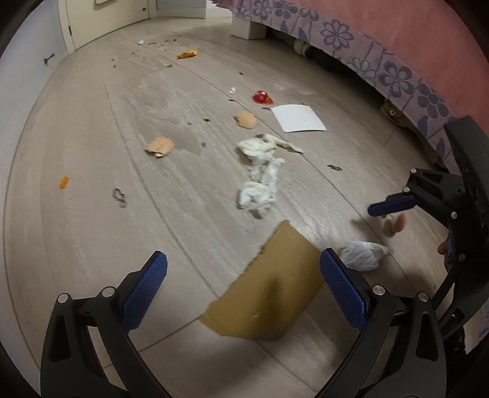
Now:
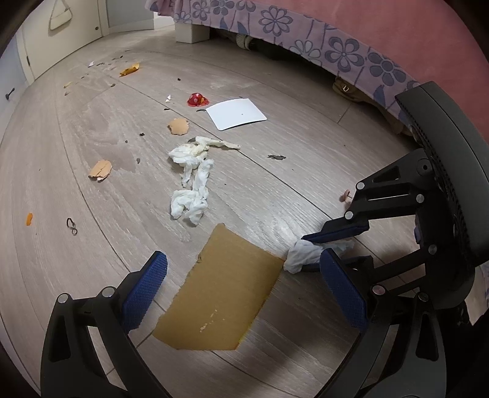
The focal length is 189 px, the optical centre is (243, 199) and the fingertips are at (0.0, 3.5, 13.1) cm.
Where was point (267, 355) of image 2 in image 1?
[304, 348]
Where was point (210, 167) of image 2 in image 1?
[280, 165]
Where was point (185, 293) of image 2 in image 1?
[243, 281]
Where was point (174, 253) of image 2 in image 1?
[236, 241]
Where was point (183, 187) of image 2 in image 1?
[251, 179]
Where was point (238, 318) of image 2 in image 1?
[288, 311]
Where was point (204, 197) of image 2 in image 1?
[273, 193]
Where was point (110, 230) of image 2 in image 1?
[167, 208]
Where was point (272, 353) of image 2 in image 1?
[309, 346]
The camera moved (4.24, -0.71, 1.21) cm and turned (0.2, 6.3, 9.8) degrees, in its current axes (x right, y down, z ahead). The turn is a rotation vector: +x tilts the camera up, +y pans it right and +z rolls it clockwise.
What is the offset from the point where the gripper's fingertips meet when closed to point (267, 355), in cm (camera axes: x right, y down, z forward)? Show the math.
Match in image 1: (304, 348)
Lens distortion: too large to triangulate
Depth by eye: about 11.5 cm
Right of the camera: about 2.0 cm
Down from the camera: about 12.8 cm
Offset = (right, down, depth) - fingertips = (2.0, 12.8, 11.5) - (0.0, 3.5, 13.1) = (2.0, 9.3, -1.6) cm
Between the fingers? no
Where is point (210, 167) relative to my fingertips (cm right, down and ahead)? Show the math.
Match in image 1: (280, 165)
Lens distortion: small
With the camera's turn undone = (280, 165) rotated by (-0.2, -6.3, -9.8) degrees = (253, 162)
Shift in x = 253 - 210 = 43 px
Pixels from centre = 253 - 243 = 10 px
Depth = (focal length * move right - pixels from centre * move ahead) / shift = (189 * 4.24 - 10 * 1.21) / 43 = (801.36 - 12.1) / 43 = 789.26 / 43 = 18.4 cm
Right of the camera = (x - centre x) * depth / focal length = (210 - 243) * 18.4 / 189 = -3.2 cm
Down from the camera = (y - centre y) * depth / focal length = (167 - 199) * 18.4 / 189 = -3.1 cm
Offset = (right, down, depth) - fingertips = (-3.2, -3.1, 18.4) - (0.0, 3.5, 13.1) = (-3.2, -6.6, 5.3) cm
Between the fingers? no
